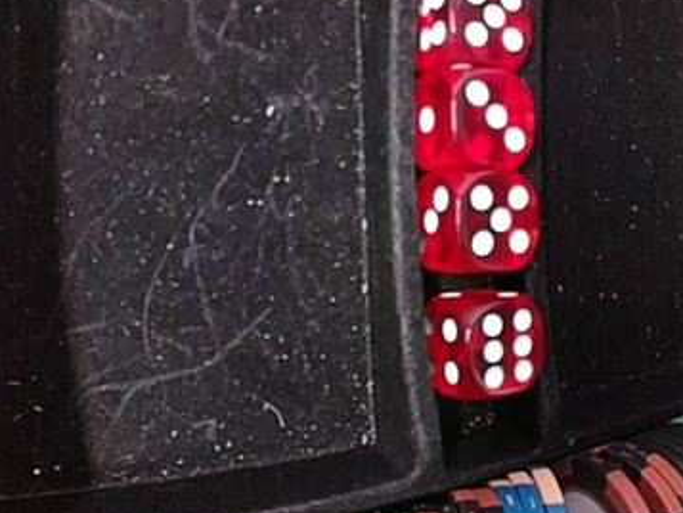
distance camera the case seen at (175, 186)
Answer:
About 9.5 cm.
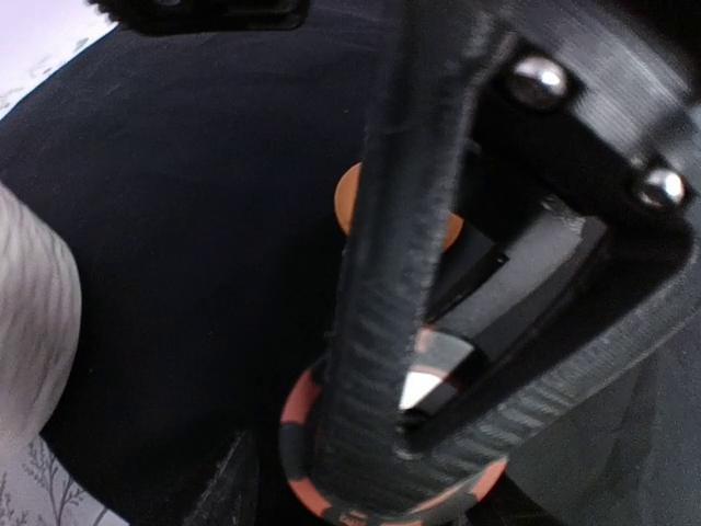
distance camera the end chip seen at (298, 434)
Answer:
About 5.4 cm.
